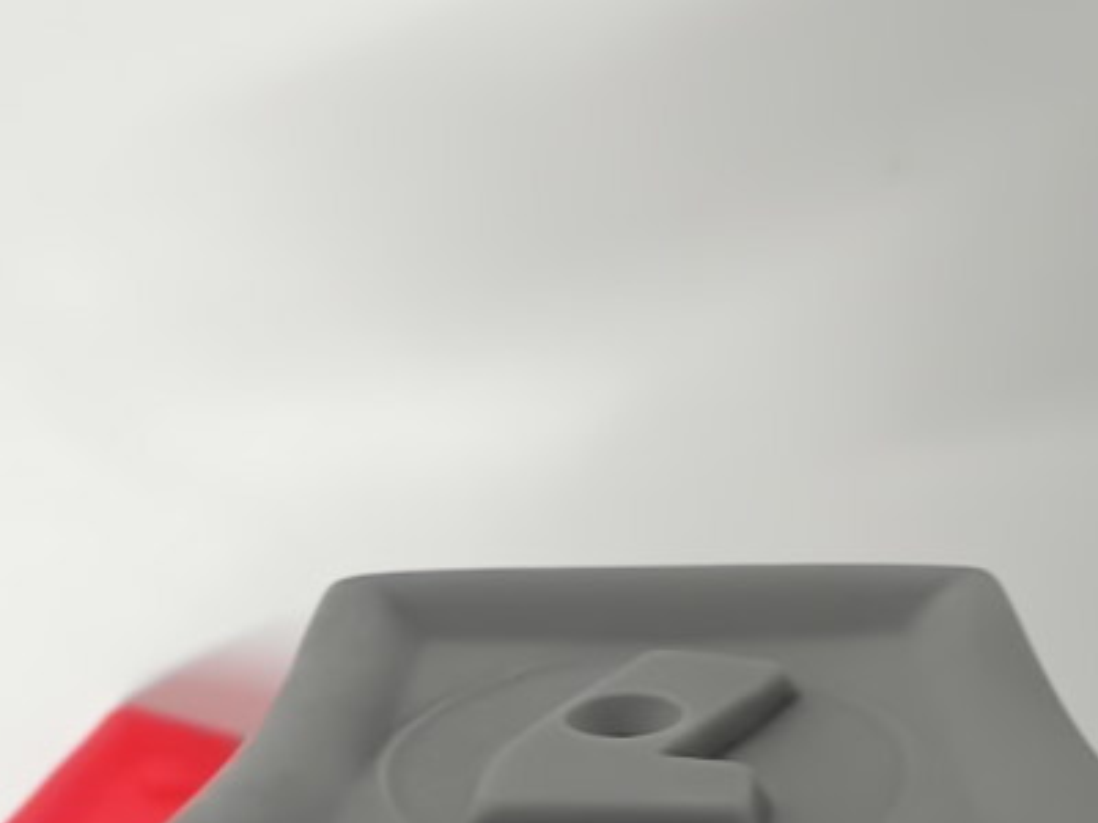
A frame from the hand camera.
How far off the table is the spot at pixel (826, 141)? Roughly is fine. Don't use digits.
Zero millimetres.
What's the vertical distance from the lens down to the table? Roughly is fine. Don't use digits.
Two hundred thirty millimetres.
